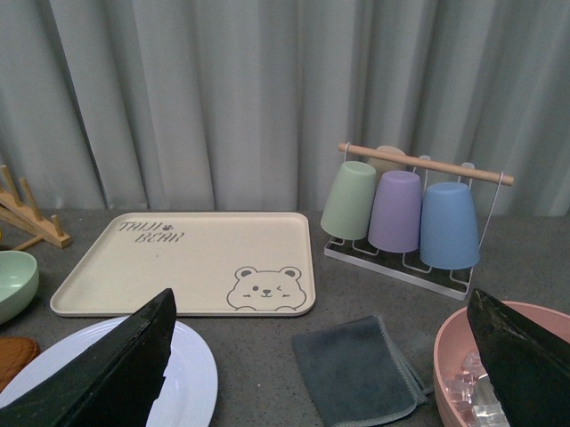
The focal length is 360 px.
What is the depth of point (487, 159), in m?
0.727
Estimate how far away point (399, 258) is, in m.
0.600
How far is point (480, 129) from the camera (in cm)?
71.1
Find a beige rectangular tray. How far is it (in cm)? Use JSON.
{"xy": [226, 262], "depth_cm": 61.0}
